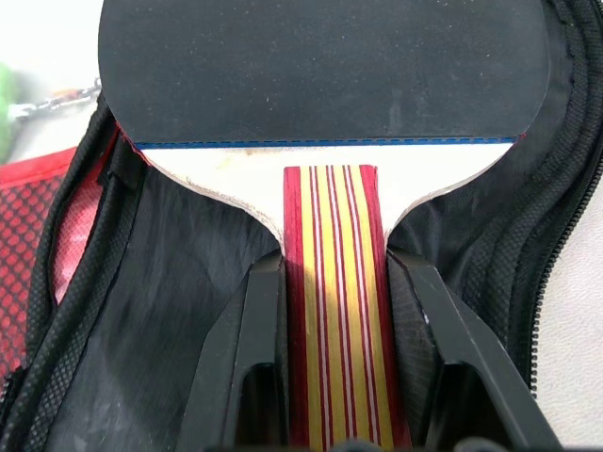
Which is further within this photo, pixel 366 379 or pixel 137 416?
pixel 137 416

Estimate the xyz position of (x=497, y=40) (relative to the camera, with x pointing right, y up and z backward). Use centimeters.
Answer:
(6.4, 5.9, -11.7)

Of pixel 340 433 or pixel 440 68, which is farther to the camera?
pixel 440 68

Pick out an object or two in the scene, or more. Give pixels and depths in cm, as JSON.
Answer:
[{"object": "paddle", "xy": [331, 75], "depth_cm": 11.2}]

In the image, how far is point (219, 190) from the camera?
0.102 metres

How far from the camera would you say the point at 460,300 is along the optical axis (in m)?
0.070

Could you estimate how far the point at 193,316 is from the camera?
117 millimetres

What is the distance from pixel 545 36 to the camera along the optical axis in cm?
11.9

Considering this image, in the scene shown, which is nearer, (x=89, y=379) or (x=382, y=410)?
(x=382, y=410)

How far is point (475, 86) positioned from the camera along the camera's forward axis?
0.372 feet

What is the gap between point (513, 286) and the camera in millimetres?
115

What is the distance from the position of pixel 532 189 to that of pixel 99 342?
0.156 metres

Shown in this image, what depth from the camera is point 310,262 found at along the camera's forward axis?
0.085m

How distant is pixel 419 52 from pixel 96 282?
0.129 metres

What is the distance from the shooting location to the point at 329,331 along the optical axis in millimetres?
78

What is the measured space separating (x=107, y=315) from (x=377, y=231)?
90 millimetres

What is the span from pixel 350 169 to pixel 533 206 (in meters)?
0.073

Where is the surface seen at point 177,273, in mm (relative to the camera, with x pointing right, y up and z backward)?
(-40, -16, -124)
